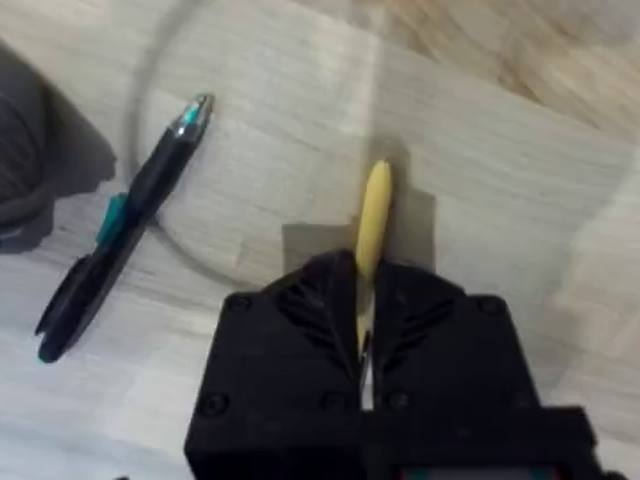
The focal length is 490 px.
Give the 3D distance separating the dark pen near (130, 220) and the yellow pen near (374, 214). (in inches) 3.7 inches.
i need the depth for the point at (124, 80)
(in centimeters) 17.9 centimeters.
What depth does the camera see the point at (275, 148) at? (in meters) 0.186 meters.
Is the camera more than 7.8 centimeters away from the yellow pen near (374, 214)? Yes.
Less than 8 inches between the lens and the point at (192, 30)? Yes.
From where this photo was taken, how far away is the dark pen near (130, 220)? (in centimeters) 19.5 centimeters.
